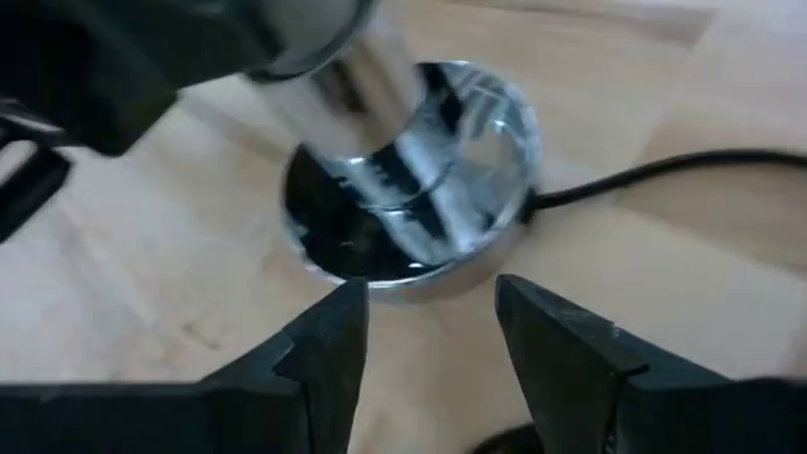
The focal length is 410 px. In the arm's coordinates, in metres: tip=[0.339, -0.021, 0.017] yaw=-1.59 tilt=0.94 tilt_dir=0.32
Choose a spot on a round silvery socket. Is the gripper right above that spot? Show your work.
Round silvery socket: at (449, 228)
Where the gripper would land: (474, 324)
Error right in the image ≈ -0.002 m
Error up in the image ≈ 0.027 m
Image right, in the arm's axes = (cos(yaw), sin(yaw)) = (cos(-1.59), sin(-1.59)) = (-0.019, -1.000)
Image up, in the arm's axes = (-sin(yaw), cos(yaw)) = (1.000, -0.019)
Move = error right * image right + error up * image up = -0.002 * (-0.019, -1.000) + 0.027 * (1.000, -0.019) = (0.027, 0.001) m
New position = tip + move = (0.339, -0.021) + (0.027, 0.001) = (0.366, -0.020) m
Distance to move = sqrt(0.027^2 + 0.001^2) = 0.027 m
Lined up (within 0.02 m)? 0.027 >= 0.02, so no
